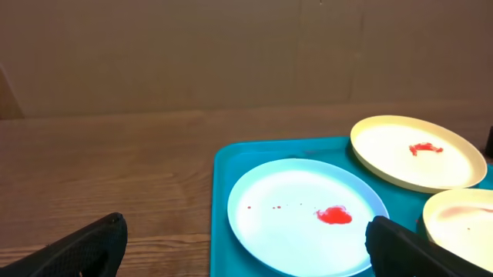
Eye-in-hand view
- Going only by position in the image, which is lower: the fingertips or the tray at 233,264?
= the tray at 233,264
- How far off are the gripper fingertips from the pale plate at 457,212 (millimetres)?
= 338
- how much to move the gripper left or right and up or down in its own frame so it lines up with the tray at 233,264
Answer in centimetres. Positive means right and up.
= (-1.3, -15.9)
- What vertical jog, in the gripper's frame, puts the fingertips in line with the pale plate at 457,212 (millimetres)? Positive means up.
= -142
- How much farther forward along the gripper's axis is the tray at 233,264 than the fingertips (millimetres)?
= 105
